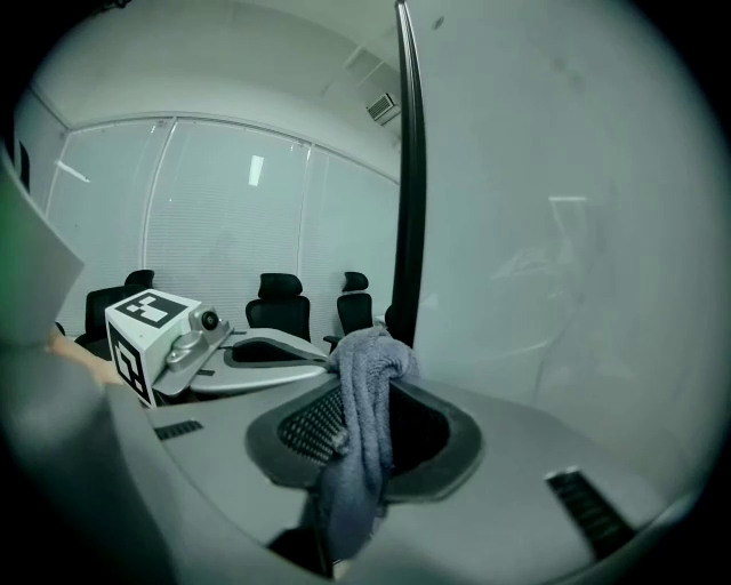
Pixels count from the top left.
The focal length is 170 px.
The spot at pixel column 376, row 143 has a depth from the camera of 5ft.
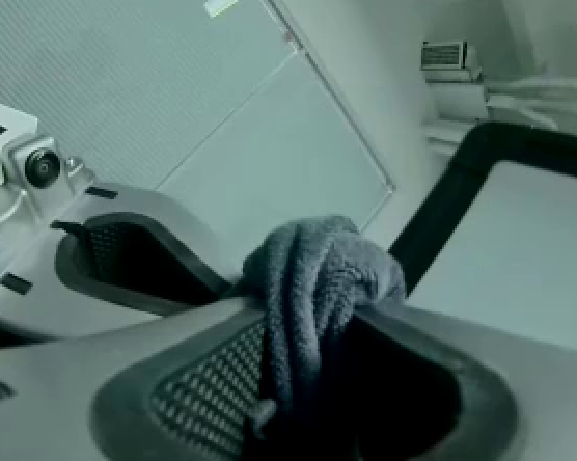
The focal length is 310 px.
The spot at pixel column 92, row 123 has a depth from the camera of 4ft.
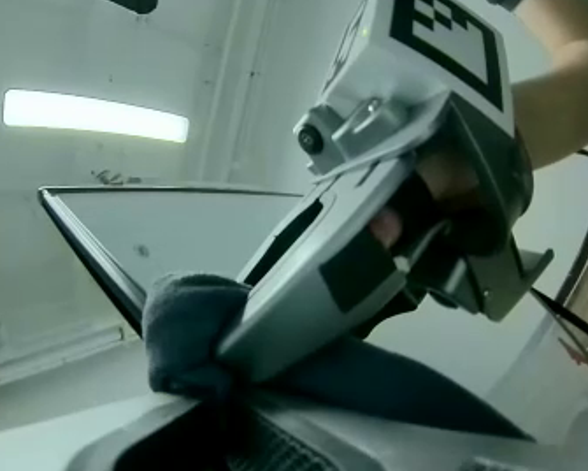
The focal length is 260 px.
The spot at pixel column 257, row 159 has a depth from the camera of 9ft.
